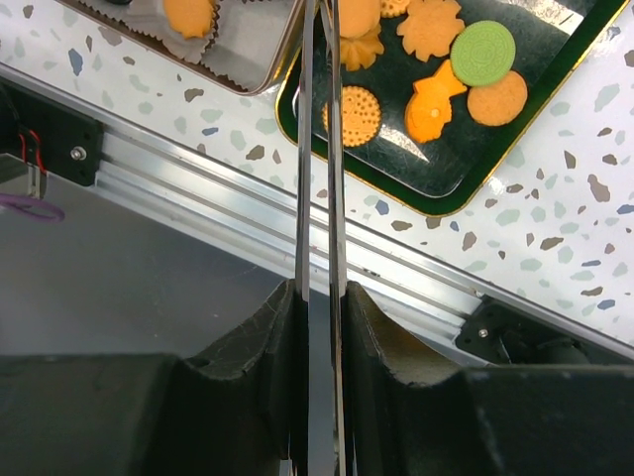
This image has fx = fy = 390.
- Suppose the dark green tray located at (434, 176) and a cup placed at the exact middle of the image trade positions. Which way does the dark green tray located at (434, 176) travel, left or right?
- left
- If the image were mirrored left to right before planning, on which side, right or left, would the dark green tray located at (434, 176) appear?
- left
